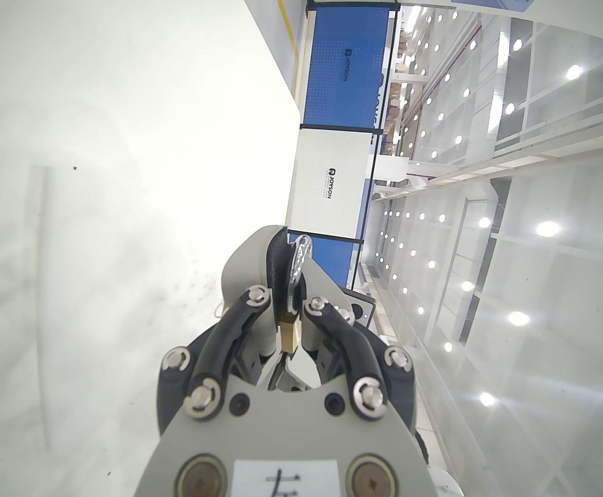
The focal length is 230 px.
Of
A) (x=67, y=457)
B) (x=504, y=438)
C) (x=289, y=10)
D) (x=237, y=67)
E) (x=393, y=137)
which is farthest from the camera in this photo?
(x=393, y=137)

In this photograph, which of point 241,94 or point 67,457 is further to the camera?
point 241,94

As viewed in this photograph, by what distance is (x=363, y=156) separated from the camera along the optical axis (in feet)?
9.163

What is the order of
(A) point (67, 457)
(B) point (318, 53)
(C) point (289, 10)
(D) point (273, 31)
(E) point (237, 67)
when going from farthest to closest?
(B) point (318, 53)
(C) point (289, 10)
(D) point (273, 31)
(E) point (237, 67)
(A) point (67, 457)

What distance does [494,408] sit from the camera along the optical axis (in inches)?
224.55

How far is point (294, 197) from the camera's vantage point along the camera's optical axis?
3112 millimetres

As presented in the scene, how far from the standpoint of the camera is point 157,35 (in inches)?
6.26

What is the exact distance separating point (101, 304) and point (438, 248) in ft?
34.425

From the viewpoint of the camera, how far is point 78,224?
0.138 m

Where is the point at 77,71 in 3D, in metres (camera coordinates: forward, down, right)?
(0.116, -0.102, -0.125)

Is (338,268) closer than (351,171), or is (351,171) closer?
(351,171)

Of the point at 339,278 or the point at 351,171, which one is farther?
the point at 339,278

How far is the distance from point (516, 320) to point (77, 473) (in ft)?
27.798

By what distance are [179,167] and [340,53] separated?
334.0 cm

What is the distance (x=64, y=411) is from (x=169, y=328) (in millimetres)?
110

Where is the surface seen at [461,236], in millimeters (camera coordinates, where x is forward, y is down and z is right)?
(8009, -452, 6137)

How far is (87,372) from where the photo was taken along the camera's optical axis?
0.161 m

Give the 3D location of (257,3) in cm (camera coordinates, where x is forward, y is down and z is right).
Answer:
(152.0, -179.2, -26.2)

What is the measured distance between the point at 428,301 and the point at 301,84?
911.7 centimetres

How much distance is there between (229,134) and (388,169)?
969.3cm

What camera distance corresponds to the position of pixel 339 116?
9.028 ft

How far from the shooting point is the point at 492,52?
6449 millimetres

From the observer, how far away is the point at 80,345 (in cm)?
15.3
